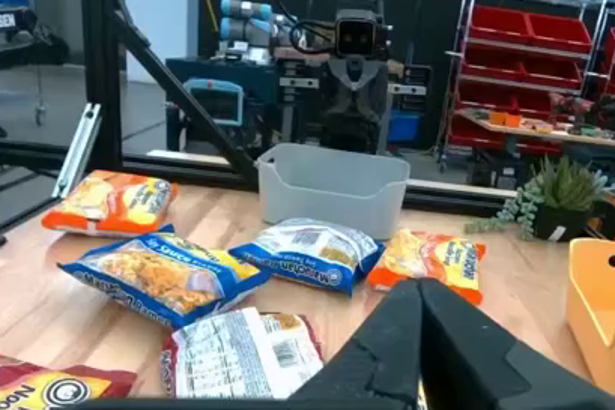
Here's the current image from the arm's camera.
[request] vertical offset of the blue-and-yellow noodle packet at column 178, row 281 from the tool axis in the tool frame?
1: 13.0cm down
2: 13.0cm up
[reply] 1
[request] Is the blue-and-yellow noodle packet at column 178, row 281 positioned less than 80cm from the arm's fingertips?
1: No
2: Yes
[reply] 2
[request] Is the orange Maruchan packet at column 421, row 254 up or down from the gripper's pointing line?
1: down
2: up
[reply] 1
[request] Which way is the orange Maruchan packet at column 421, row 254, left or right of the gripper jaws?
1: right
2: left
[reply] 1
